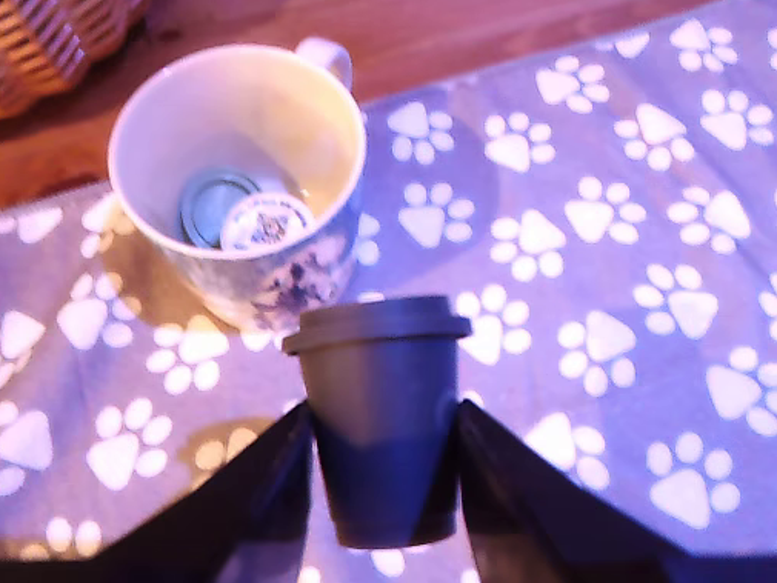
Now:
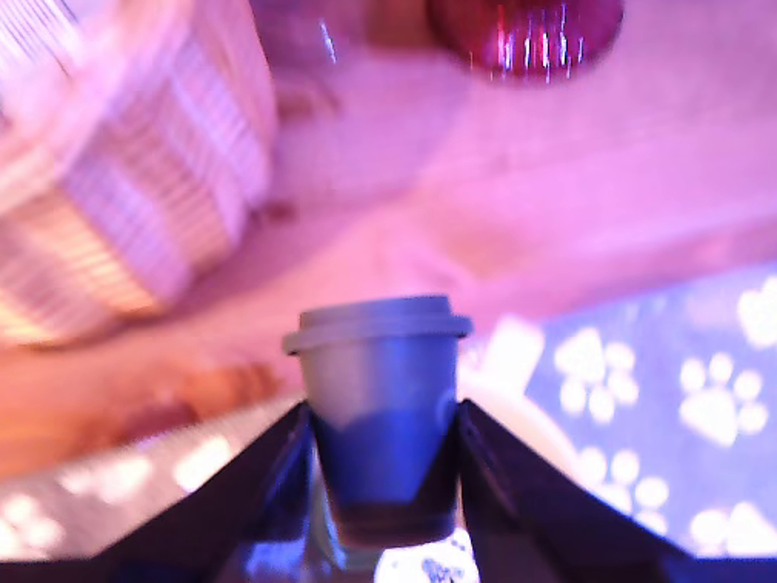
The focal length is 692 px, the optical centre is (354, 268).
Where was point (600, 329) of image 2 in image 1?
[425, 102]
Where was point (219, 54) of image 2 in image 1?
out of view
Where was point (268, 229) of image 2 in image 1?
[158, 46]
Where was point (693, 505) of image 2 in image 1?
[492, 214]
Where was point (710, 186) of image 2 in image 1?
out of view
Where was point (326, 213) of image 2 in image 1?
[208, 34]
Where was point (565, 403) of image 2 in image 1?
[396, 153]
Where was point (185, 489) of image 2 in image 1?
[87, 227]
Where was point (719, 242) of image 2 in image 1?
[524, 37]
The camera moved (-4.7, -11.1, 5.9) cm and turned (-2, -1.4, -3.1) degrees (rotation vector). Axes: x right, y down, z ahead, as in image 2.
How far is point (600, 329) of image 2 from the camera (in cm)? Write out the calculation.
Same point in image 1: (425, 102)
Lens distortion: small
With the camera's turn undone = (425, 102) rotated by (2, 1.4, 3.1) degrees = (452, 80)
Parallax in y = 80 - 329 = -249 px
Pixels from centre = 80 - 268 = -188 px
Depth = (focal length * move down - pixels from centre * move ahead) / parallax = (692 * (-11.1) - (-188) * 5.9) / (-249) = (-7681.2 - (-1109.2)) / (-249) = -6572 / (-249) = 26.4 cm
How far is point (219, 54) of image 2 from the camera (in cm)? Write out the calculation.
Same point in image 1: out of view, so can't triangulate
Depth by eye ~ 20.7 cm
